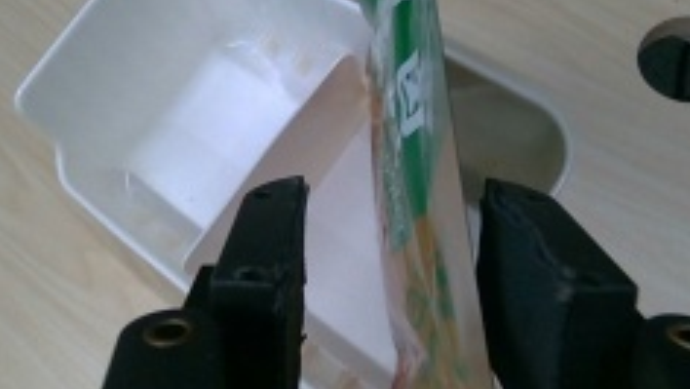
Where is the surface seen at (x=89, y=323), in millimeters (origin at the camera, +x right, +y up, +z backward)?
(-145, -73, -355)

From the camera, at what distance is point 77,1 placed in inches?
17.10

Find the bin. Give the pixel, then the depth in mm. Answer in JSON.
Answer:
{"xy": [106, 19], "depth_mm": 311}

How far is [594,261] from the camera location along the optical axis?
78 mm

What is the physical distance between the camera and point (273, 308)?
7.3 centimetres

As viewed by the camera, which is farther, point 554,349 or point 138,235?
point 138,235

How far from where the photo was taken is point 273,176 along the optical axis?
0.974 feet

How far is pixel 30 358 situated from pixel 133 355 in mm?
340

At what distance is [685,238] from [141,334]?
291mm

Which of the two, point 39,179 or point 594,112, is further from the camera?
point 39,179

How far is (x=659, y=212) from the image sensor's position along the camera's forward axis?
0.303 meters

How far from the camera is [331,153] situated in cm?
33.1

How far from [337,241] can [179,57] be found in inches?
5.53

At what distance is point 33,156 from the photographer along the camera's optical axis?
0.402m

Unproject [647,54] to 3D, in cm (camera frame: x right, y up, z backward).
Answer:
(16.2, 7.5, -34.1)

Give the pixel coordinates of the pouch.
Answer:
(413, 168)

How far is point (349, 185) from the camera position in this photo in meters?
0.339

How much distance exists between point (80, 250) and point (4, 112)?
0.406 feet

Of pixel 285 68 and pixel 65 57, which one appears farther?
pixel 285 68
